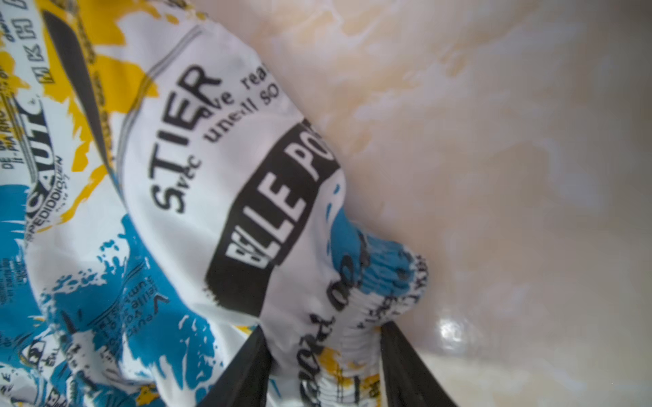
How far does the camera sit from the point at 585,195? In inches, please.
The point at 585,195 sits 2.9 in from the camera.
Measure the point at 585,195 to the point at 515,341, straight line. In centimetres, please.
The distance from the point at 585,195 to the point at 515,341 is 5.3 cm.
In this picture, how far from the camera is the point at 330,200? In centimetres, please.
The point at 330,200 is at a depth of 8.0 cm.
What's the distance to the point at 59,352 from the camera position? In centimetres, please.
In camera coordinates, the point at 59,352 has a depth of 13.2 cm.
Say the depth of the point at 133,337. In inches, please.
The point at 133,337 appears at a camera distance of 4.8 in.
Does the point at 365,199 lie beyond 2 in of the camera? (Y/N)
Y.
